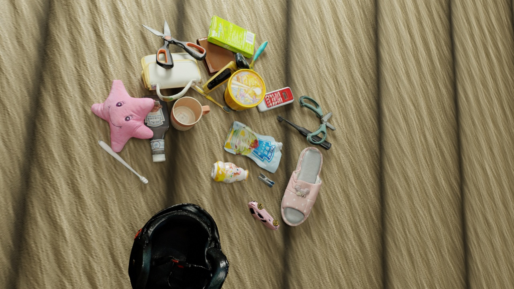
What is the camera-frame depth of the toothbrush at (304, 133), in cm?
124.9
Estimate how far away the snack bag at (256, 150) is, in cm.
117.8
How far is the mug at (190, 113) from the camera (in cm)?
108.7
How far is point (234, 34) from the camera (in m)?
1.177
